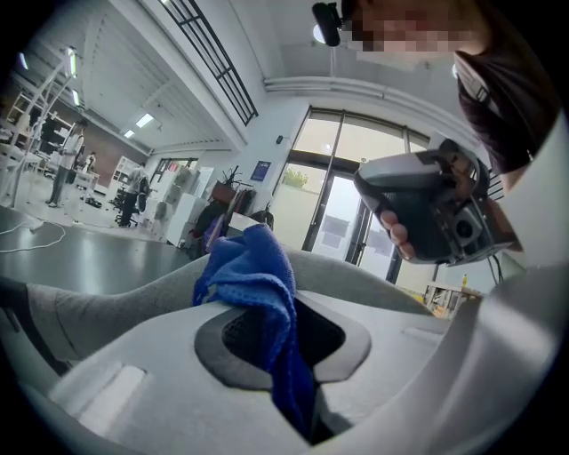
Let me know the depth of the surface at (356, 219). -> Roughly 2.22 m
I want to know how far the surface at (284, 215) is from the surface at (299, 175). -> Roughly 0.92 m
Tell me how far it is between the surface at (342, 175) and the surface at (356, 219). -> Roughly 0.93 m
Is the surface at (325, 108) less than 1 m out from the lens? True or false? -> False
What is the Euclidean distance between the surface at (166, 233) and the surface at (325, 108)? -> Roughly 5.01 m
